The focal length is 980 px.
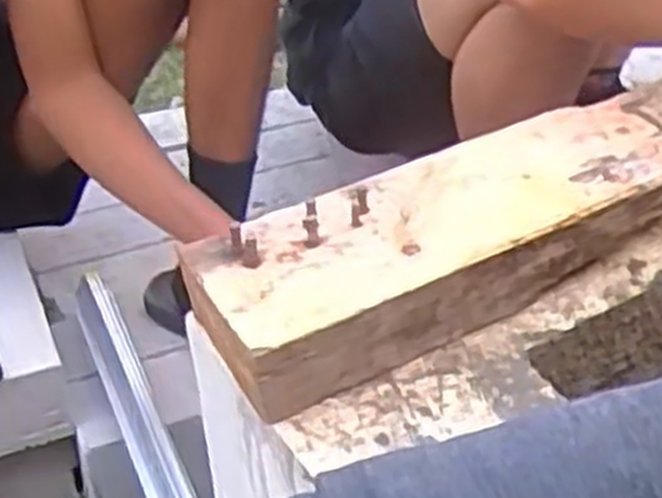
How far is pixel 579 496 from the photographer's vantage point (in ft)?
0.942

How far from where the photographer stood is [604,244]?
68.9cm

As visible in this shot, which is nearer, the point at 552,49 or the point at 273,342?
the point at 273,342

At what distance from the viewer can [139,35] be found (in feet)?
3.507

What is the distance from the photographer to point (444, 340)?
2.103ft

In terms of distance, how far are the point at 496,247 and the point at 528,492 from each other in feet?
1.152

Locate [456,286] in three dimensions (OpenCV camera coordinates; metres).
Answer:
(0.079, 0.024, 0.616)

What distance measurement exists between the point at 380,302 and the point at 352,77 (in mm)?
684

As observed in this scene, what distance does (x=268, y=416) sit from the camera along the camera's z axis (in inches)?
22.88

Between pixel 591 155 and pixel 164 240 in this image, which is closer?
pixel 591 155

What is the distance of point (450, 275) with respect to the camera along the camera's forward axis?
0.611 metres

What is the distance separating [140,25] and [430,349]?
579mm

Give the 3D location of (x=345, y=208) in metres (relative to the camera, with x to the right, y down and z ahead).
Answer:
(0.010, -0.028, 0.671)

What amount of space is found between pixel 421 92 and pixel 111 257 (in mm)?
473

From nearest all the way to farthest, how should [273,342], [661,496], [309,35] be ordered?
[661,496]
[273,342]
[309,35]

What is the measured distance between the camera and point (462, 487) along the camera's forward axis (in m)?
0.298

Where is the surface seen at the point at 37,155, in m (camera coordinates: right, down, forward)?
(-0.311, -0.099, 1.045)

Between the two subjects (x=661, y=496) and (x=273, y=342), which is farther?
(x=273, y=342)

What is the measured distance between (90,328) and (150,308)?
0.079 metres

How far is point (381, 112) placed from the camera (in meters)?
1.185

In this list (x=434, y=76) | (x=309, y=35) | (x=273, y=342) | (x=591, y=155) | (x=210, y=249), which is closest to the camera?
(x=273, y=342)

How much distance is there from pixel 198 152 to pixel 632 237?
47.1cm

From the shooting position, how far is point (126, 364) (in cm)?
111.3
